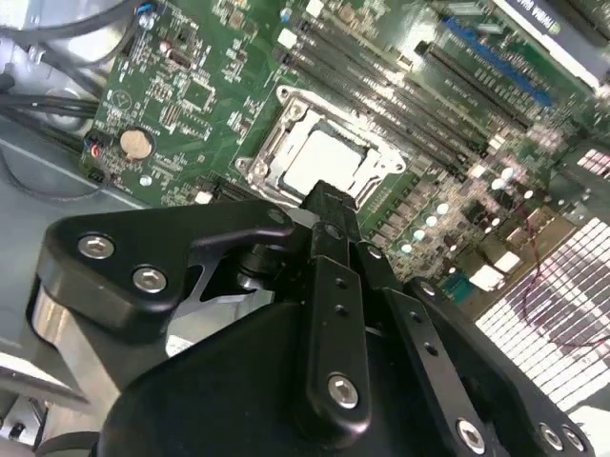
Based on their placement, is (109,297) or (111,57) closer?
(109,297)

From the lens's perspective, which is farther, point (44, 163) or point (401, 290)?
point (44, 163)

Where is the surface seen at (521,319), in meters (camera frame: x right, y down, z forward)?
(0.152, 0.065, 0.261)

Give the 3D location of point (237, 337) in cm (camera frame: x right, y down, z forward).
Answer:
(-1.3, 2.2, 7.4)

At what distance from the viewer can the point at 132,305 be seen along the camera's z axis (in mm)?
66

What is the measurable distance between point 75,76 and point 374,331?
0.843 ft

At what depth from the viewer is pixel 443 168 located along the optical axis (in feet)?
0.882

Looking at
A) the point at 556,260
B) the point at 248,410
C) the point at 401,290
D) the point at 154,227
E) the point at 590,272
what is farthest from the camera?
the point at 556,260

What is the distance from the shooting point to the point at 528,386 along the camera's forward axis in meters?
0.092

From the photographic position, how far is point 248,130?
0.829ft

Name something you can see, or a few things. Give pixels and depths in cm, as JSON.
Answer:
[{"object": "round coin battery", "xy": [136, 142], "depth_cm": 25.2}, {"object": "cpu", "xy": [320, 157], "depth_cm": 25.5}]

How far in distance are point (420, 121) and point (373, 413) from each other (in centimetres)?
21.8

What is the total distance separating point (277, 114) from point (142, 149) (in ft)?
0.312

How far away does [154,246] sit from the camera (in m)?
0.080

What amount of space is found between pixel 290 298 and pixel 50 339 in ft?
0.189

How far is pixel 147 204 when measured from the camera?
0.275 metres

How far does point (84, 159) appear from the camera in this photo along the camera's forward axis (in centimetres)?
25.4

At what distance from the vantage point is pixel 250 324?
79 millimetres
